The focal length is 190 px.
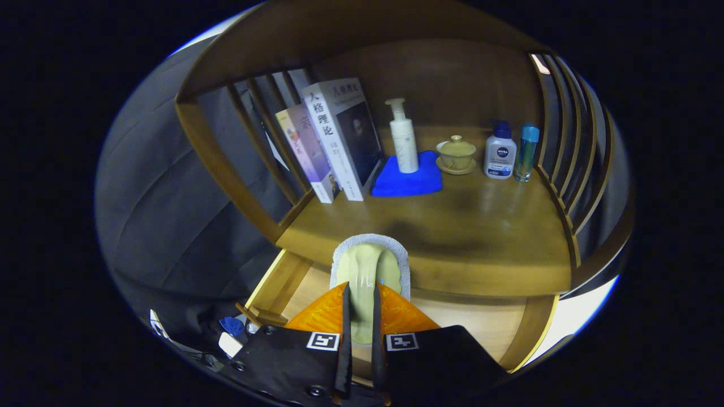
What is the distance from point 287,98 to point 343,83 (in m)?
0.14

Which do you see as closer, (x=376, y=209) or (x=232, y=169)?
(x=232, y=169)

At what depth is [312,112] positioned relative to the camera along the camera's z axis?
0.26 metres

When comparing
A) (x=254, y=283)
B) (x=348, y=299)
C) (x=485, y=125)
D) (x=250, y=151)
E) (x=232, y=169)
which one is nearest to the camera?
(x=348, y=299)

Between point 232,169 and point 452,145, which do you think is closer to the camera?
point 232,169

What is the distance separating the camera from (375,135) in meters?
0.42

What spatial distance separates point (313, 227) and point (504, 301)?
0.42m

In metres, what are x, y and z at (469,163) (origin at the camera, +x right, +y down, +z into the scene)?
(0.217, -0.115, 0.329)

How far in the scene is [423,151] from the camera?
42.1 cm

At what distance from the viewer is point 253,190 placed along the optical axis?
77.1cm

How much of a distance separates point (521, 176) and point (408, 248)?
0.29 meters

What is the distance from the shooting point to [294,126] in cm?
28.0

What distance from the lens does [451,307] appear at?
260 mm

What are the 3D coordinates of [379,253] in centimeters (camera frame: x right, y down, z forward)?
(1.2, 4.1, 15.4)

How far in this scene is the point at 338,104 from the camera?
273mm

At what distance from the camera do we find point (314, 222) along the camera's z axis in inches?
14.66

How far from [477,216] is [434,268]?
0.419 ft
